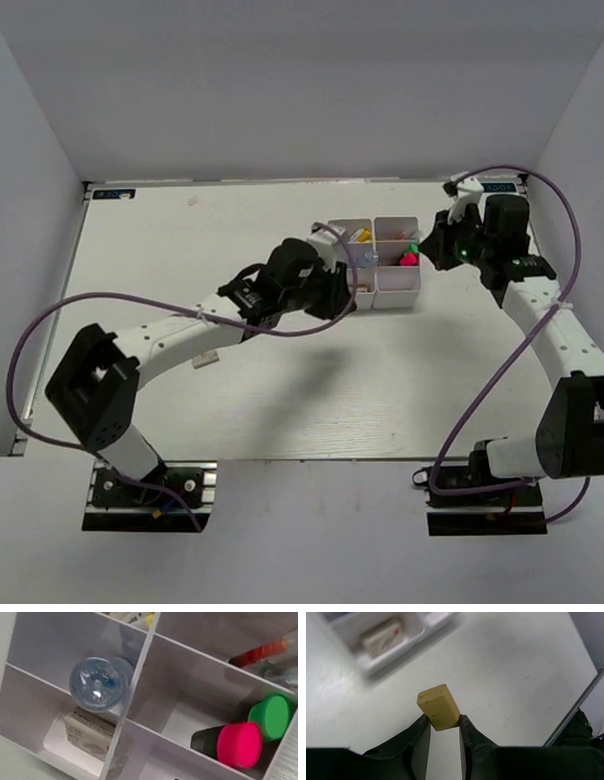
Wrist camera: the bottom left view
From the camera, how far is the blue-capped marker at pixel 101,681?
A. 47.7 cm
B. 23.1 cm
B.

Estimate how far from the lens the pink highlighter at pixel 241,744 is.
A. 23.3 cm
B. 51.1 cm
A.

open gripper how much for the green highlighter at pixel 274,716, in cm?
2.2 cm

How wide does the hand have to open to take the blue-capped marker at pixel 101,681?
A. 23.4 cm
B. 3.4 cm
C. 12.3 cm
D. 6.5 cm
B.

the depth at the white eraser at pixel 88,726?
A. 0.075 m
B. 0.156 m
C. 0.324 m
C.

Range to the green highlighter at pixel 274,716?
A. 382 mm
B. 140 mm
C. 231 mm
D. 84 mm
C.

